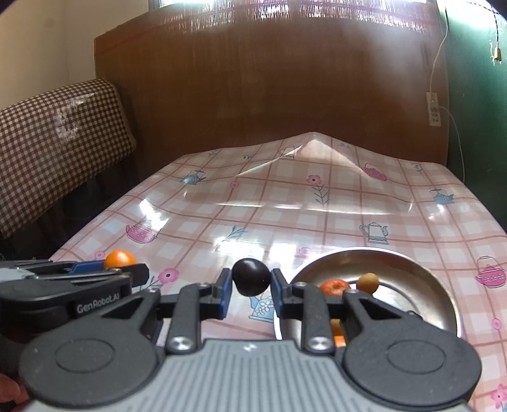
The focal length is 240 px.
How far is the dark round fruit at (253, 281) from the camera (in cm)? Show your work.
Real size ≈ 2.3 cm
Endpoints: (244, 258), (259, 294)
Apparent size = sqrt((259 - 244)^2 + (294 - 258)^2) = 39 px
Distance = focal length * real size / apparent size = 240 * 2.3 / 39 = 14.2 cm
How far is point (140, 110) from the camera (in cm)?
97.1
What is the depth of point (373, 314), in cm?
7.4
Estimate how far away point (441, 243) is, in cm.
26.9
